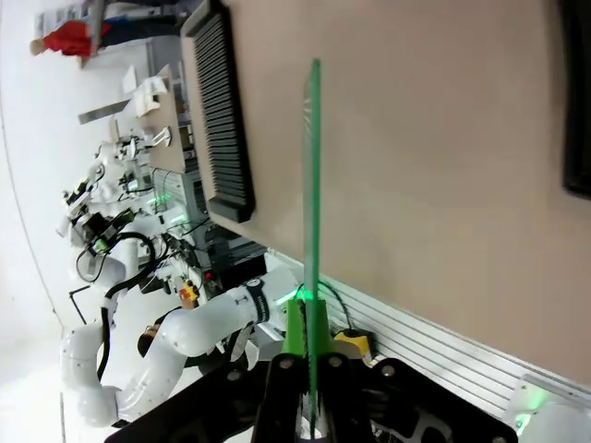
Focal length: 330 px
> Depth to the rack @ (222, 119), please. A rough figure will do.
0.7 m
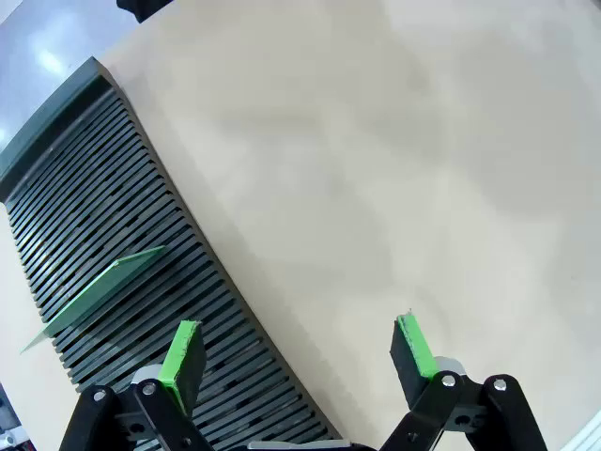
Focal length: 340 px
> Depth to the PCB @ (94, 291), please. A rough figure will do.
0.2 m
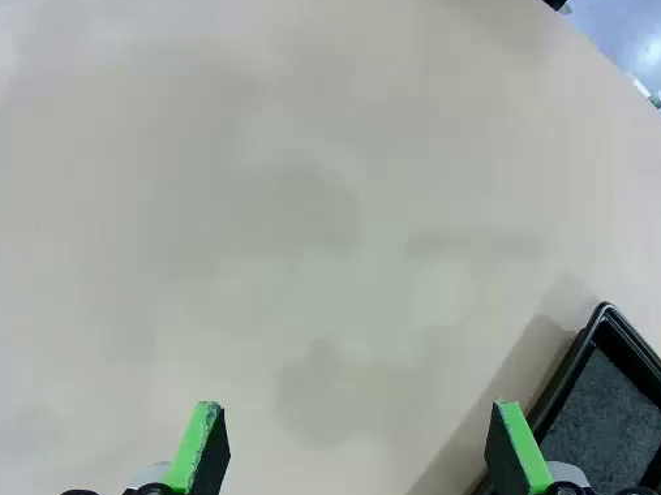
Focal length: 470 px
> Depth to the point at (515, 254), please. A rough figure will do.
0.3 m
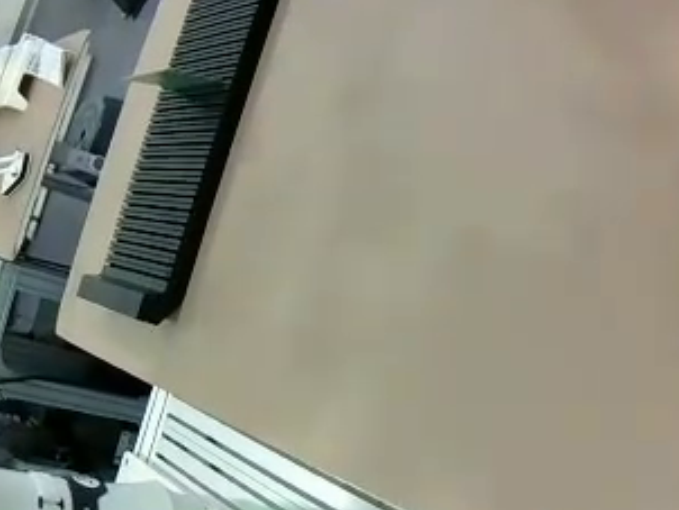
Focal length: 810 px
> Depth to the point at (149, 169), please. A rough figure will do.
1.0 m
